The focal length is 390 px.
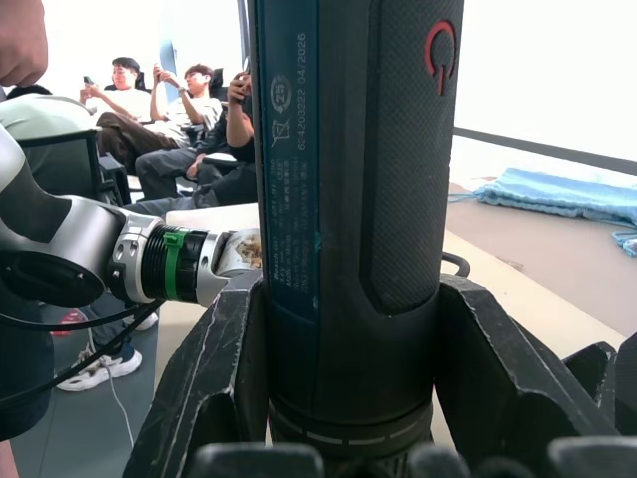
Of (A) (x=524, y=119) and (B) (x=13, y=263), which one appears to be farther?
(A) (x=524, y=119)

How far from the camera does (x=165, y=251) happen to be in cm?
27.4

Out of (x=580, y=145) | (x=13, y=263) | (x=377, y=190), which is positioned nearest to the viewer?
(x=377, y=190)

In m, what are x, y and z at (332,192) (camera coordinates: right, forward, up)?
(0.002, 0.061, 0.007)

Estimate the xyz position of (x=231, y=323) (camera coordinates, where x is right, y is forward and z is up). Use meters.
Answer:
(-0.014, 0.067, -0.014)

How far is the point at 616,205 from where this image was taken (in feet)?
1.936

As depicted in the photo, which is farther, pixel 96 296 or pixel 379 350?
pixel 96 296

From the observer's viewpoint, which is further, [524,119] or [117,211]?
[524,119]

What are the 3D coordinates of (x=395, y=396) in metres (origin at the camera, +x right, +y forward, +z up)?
(0.015, 0.075, -0.030)

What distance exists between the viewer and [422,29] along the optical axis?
0.057m

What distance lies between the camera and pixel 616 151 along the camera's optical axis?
0.823 m

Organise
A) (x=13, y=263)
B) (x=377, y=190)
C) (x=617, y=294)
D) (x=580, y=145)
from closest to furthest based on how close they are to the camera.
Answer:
(x=377, y=190) → (x=13, y=263) → (x=617, y=294) → (x=580, y=145)

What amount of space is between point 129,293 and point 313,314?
0.248 meters

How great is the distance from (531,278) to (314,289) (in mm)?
441

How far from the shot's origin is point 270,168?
0.066 meters

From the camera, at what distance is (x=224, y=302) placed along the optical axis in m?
0.074

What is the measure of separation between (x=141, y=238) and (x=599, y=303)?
16.76 inches

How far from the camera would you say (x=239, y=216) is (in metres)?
0.626

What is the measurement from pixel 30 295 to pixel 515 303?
41.2cm

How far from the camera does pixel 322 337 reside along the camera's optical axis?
2.74 inches

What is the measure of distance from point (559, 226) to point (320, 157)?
2.072ft

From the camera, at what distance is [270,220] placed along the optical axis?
69mm

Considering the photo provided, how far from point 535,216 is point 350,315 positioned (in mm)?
647
